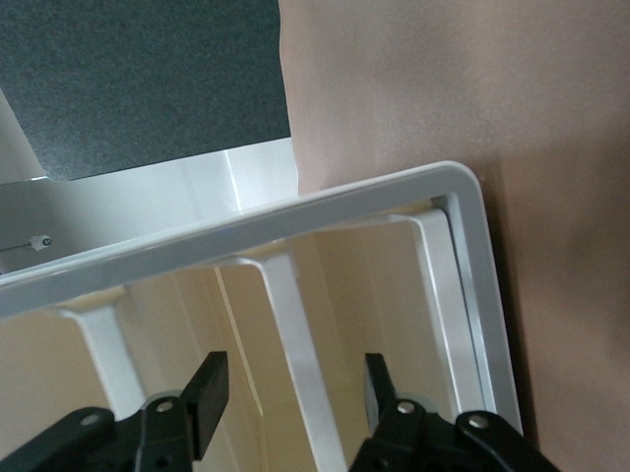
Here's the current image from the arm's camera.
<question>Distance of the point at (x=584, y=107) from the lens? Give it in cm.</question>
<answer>Roughly 11.0 centimeters.</answer>
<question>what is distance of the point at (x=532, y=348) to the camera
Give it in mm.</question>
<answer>158 millimeters or so.</answer>
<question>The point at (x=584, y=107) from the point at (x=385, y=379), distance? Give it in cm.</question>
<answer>My estimate is 10.6 centimeters.</answer>
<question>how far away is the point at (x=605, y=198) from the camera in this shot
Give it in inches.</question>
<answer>4.3 inches.</answer>
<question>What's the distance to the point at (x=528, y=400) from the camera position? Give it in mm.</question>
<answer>169 millimeters, roughly.</answer>
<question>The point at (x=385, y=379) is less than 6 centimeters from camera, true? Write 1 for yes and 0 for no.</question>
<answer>0</answer>
